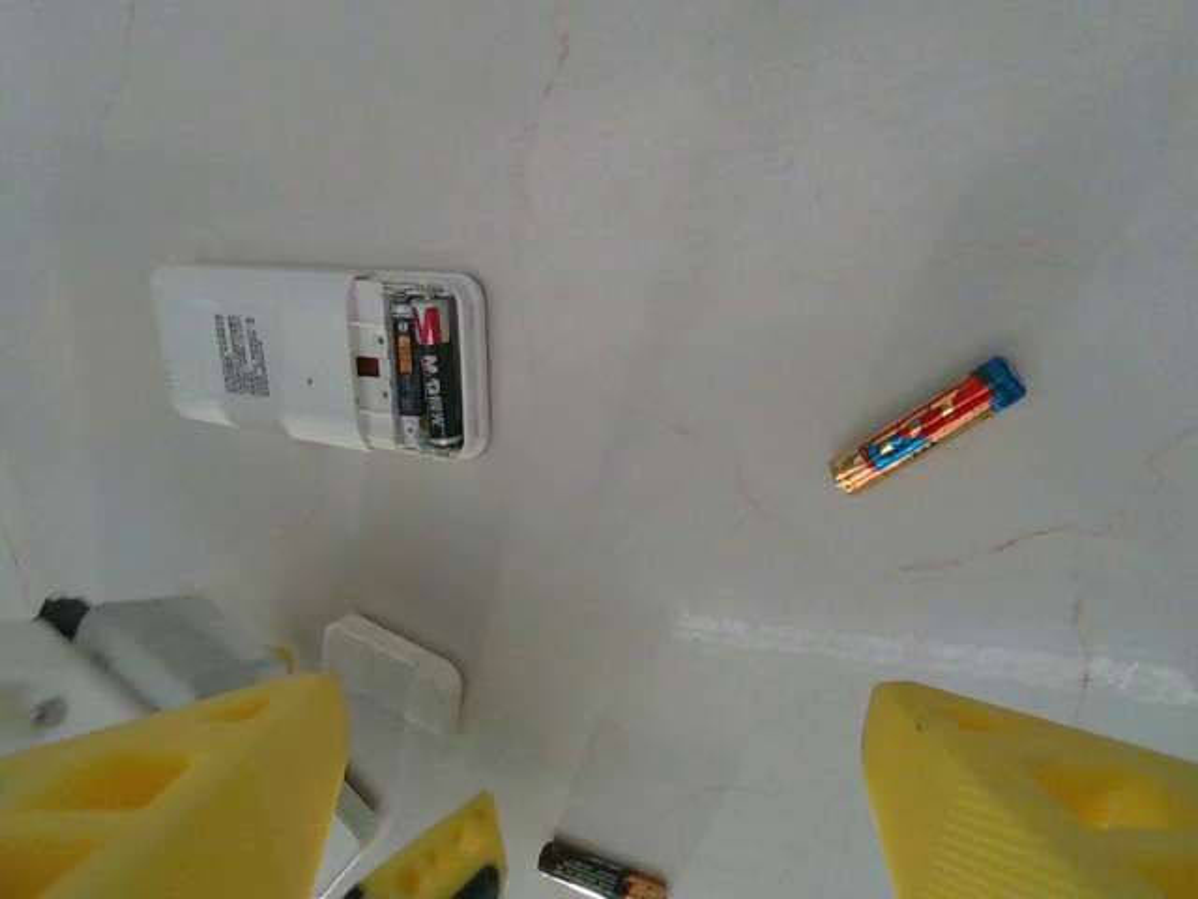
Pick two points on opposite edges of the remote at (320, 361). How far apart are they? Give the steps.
Physical size ≈ 5.3 cm
Endpoints: (318, 442), (324, 270)
Size in pixels = sqrt((324 - 318)^2 + (442 - 270)^2) = 172 px
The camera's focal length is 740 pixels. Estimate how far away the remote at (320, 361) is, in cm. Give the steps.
Depth = focal length * physical size / size in pixels = 740 * 5.3 / 172 = 22.8 cm
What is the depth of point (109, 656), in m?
0.155
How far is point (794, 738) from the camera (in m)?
0.198
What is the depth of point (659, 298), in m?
0.183
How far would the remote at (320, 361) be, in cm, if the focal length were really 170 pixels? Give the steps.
Depth = focal length * physical size / size in pixels = 170 * 5.3 / 172 = 5.2 cm
